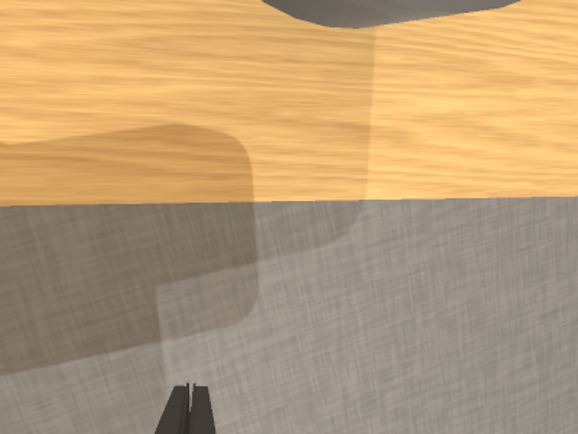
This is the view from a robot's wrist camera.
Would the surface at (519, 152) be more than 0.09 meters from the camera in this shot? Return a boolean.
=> true
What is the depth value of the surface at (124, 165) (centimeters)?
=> around 15.9 centimeters
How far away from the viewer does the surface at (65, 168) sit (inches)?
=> around 6.0 inches
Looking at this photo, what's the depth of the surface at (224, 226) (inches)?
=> around 6.9 inches
